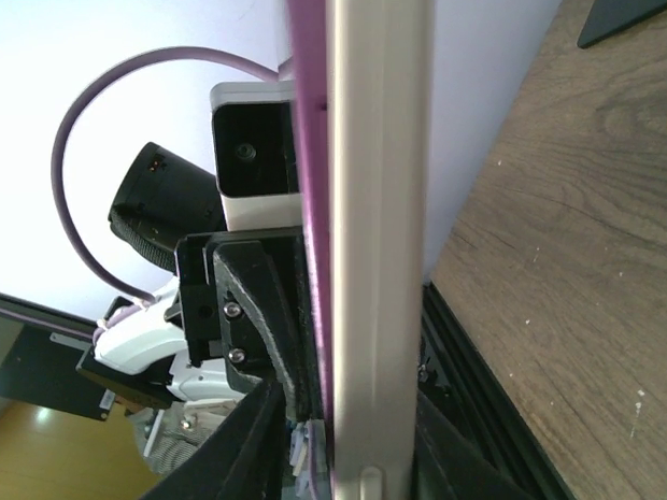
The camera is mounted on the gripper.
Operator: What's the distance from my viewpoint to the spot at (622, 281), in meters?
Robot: 0.33 meters
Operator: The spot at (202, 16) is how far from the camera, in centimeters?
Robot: 59 centimeters
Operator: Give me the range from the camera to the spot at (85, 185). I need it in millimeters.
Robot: 680 millimeters
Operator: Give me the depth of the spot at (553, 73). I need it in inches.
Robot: 21 inches
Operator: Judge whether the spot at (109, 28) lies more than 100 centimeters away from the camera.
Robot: no
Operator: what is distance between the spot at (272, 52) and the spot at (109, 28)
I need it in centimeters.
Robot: 23 centimeters
